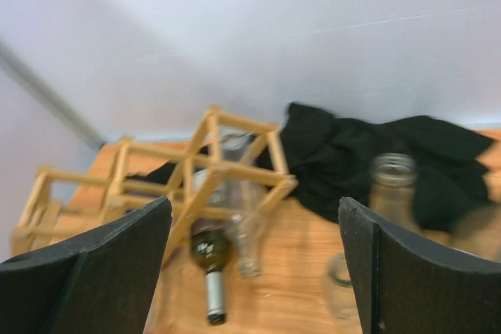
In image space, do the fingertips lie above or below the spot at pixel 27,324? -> above
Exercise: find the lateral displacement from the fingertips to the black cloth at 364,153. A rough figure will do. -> 184 mm right
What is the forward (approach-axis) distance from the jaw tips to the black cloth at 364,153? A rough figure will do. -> approximately 290 mm
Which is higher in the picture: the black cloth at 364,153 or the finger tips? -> the black cloth at 364,153
